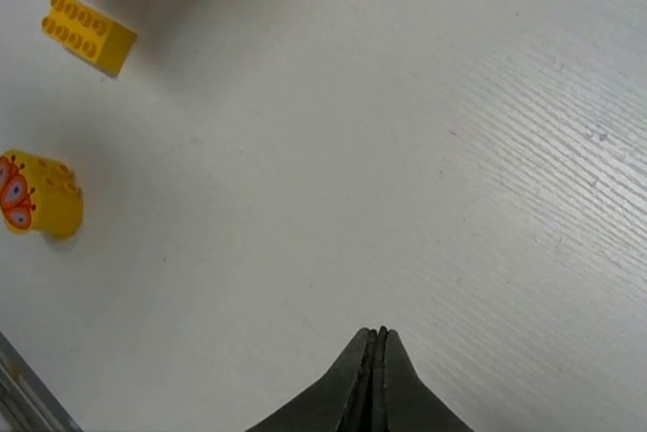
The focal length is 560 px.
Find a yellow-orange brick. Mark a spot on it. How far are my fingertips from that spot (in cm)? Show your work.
Where the fingertips would meet: at (378, 342), depth ≈ 14.9 cm
Yellow-orange brick: at (97, 39), depth ≈ 37.2 cm
Forward = object depth - fingertip depth = 37.2 - 14.9 = 22.3 cm
Right of the fingertips ≈ -19.8 cm
Down from the fingertips ≈ -17.8 cm
Straight-line distance = sqrt(forward^2 + right^2 + down^2) = sqrt(22.3^2 + (-19.8)^2 + (-17.8)^2) = 34.7 cm
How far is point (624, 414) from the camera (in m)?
0.254
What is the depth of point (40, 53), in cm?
42.1
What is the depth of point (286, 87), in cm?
33.5
